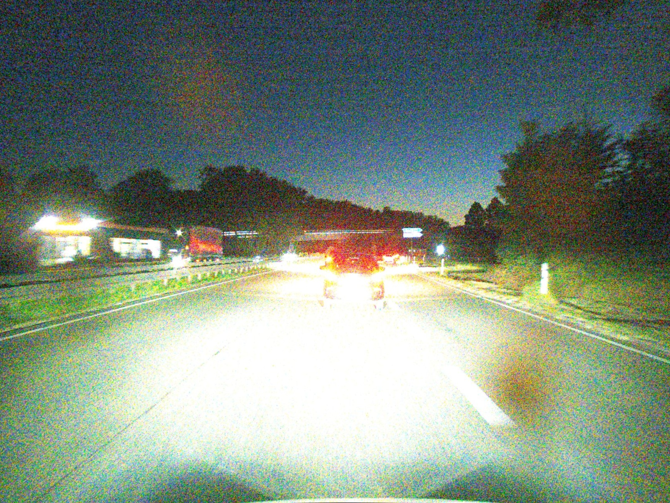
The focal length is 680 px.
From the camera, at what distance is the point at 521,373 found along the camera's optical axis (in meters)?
8.69

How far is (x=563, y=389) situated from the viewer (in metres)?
7.72

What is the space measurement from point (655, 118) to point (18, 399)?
1529 centimetres

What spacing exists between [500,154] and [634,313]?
1521 centimetres

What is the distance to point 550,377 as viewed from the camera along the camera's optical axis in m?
8.44

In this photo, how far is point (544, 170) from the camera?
97.6 ft

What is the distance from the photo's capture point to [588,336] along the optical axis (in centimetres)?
1260

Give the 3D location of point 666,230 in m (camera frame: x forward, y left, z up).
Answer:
(18.24, -9.00, 0.54)

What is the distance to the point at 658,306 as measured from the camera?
1725cm

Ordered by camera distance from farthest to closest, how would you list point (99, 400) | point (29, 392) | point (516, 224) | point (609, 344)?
point (516, 224) > point (609, 344) > point (29, 392) > point (99, 400)

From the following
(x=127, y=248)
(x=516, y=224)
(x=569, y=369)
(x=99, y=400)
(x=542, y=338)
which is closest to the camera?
(x=99, y=400)

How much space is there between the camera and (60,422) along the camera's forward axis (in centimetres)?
601

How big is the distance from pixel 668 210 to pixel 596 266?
3.43 m

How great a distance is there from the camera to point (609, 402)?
700cm

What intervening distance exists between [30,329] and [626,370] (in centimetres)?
1040

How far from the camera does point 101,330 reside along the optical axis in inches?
505

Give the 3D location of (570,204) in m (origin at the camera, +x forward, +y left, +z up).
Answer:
(27.69, -9.71, 1.83)

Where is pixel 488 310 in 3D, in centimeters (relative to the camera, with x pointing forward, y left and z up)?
(1825, -415, -152)

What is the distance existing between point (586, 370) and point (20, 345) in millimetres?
8530

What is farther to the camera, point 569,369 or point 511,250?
point 511,250

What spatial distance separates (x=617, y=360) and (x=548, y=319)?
615 cm

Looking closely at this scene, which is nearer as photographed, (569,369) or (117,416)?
(117,416)

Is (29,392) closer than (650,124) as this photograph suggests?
Yes
